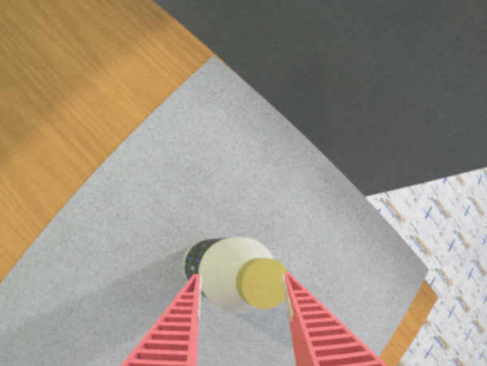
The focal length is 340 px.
Input: Would the gripper still be short of the bottle @ (x=227, y=277) after advancing 0.03 metres in the direction it points? True or false?
Output: True.
Input: How much farther forward along the gripper's pointing direction is the spot at (x=31, y=172) than the fingertips (meters)? Leave out the unit.
Output: 0.189
Input: With respect to the gripper, is the spot at (x=31, y=172) located on the left or on the right?
Output: left
Input: In which direction and by how much should the end effector translate sideways to align with the bottle @ (x=227, y=277) (meters)? Leave out the unit. Positive means right.
Output: -0.005
Input: The spot at (x=243, y=163), left or right of the fingertips, and how much (meters)? Leave out the unit. Positive means right.
Output: +0.018
